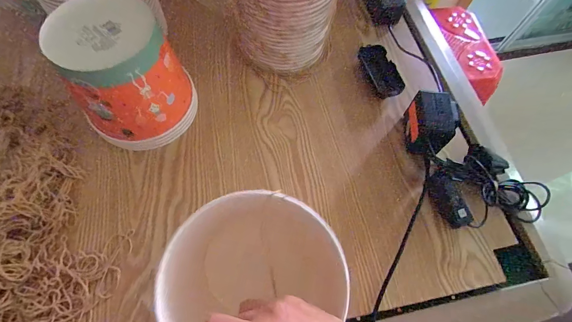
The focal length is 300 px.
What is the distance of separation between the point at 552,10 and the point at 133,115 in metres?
2.02

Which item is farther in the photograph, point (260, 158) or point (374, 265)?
point (260, 158)

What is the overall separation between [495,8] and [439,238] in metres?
1.86

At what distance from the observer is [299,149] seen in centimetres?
47.8

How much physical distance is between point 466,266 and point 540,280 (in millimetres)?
107

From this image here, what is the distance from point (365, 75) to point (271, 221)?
37.8 cm

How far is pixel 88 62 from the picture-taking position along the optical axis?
1.091 ft

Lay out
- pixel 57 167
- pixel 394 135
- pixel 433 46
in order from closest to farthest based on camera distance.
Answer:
pixel 57 167, pixel 394 135, pixel 433 46

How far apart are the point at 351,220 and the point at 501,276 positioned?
21.0 centimetres

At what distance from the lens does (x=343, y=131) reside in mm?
498

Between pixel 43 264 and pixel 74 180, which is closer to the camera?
pixel 43 264

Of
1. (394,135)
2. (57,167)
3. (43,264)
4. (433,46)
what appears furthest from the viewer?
(433,46)

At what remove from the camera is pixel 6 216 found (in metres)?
0.36

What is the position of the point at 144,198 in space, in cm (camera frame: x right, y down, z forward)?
(-20.2, 5.3, 42.9)

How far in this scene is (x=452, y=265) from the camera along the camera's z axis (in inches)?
16.26

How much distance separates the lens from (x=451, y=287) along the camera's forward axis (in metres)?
0.40

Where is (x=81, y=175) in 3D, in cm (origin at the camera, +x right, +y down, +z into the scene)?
(-28.7, 2.1, 42.1)

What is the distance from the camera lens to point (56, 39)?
0.34 metres

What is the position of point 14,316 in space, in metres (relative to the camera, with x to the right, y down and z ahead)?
(-0.316, 0.181, 0.351)

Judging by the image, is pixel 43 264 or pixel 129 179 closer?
pixel 43 264

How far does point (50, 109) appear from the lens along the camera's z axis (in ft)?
1.56

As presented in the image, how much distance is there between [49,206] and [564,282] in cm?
70.4

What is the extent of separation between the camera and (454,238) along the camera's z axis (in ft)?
1.40
